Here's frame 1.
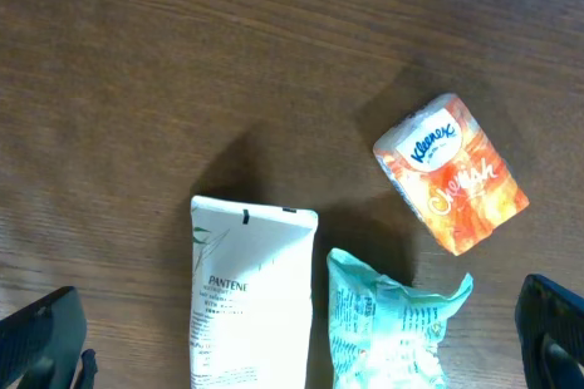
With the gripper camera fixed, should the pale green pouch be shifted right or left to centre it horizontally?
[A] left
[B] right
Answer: [A]
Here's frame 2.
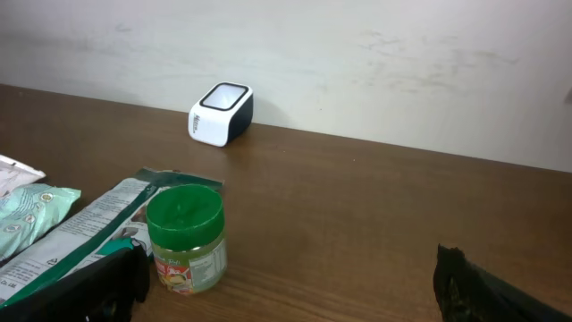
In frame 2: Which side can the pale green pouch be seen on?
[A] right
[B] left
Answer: [B]
